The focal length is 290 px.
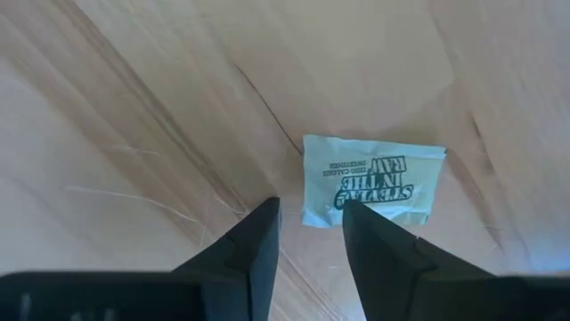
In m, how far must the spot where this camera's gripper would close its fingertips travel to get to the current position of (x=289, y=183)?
0.020

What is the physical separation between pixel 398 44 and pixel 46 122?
10.0cm

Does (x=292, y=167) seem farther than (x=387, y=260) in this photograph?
Yes

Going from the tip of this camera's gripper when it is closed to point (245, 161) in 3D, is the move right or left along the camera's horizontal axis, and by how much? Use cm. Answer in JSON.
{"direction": "left", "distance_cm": 2.3}

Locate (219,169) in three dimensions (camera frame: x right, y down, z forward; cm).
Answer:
(-2.0, 0.3, 8.7)

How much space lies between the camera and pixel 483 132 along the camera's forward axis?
0.113 metres

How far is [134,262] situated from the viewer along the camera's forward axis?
0.088m

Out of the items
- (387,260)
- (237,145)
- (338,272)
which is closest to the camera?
(387,260)

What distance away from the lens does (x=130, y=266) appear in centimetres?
8.9

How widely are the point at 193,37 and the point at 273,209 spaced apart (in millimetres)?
52

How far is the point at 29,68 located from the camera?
0.066 m

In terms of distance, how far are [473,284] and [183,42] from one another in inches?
3.07

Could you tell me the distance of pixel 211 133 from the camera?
0.083m

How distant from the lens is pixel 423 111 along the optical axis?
0.102 meters

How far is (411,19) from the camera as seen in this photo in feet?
0.293

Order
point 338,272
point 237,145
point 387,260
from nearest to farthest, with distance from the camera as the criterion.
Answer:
1. point 387,260
2. point 237,145
3. point 338,272

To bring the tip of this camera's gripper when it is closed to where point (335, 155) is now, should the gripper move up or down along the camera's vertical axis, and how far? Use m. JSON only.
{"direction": "up", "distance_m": 0.020}

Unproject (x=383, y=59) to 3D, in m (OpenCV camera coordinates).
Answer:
(0.031, -0.032, 0.091)

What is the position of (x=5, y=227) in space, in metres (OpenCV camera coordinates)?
(-0.074, 0.018, 0.075)

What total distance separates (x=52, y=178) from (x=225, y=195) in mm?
45

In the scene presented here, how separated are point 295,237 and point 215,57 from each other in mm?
65

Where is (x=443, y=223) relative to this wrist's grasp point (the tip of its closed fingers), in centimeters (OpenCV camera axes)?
(5.7, 0.8, 1.4)

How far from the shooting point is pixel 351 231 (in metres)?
0.088

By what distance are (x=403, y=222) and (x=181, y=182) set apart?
8.4cm

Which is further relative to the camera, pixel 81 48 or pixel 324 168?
pixel 324 168

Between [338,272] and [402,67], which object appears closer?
[402,67]

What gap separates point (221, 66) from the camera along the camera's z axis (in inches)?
3.06
